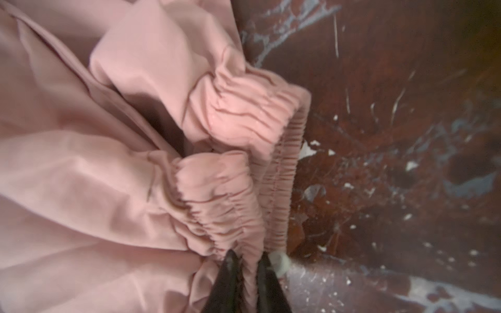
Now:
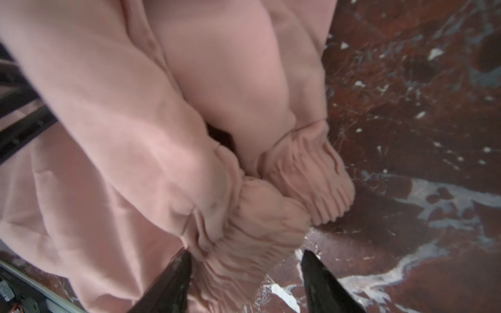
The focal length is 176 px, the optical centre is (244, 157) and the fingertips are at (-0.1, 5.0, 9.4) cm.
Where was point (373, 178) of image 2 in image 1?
[372, 273]
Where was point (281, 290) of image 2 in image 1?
out of view
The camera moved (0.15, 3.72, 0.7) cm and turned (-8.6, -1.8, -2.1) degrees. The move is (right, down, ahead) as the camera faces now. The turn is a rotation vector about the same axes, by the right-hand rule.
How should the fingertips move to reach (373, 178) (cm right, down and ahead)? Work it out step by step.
Match in image 1: (372, 273)
Lens distortion: small, but non-square pixels can throw off triangulation
Depth by eye ≈ 9.6 cm
Right of the camera = (x − centre x) × depth / focal length = (373 − 244) × 9.6 / 176 = 7.0 cm
Down from the camera = (y − centre y) × depth / focal length = (178 − 157) × 9.6 / 176 = 1.1 cm
From the fingertips = (right, down, depth) − fingertips = (7.0, 1.1, 9.6) − (-0.1, 5.0, 9.4) = (7.1, -3.9, 0.2) cm
Would the fingertips close on that exact spot? no
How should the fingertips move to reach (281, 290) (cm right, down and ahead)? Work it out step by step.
Match in image 1: out of view, so can't triangulate
Depth by eye ≈ 13.2 cm
Right of the camera ≈ 2.8 cm
Down from the camera ≈ 9.4 cm
From the fingertips = (right, down, depth) − fingertips = (2.8, 9.4, 13.2) − (-0.1, 5.0, 9.4) = (2.9, 4.4, 3.8) cm
Would the fingertips close on that exact spot? no
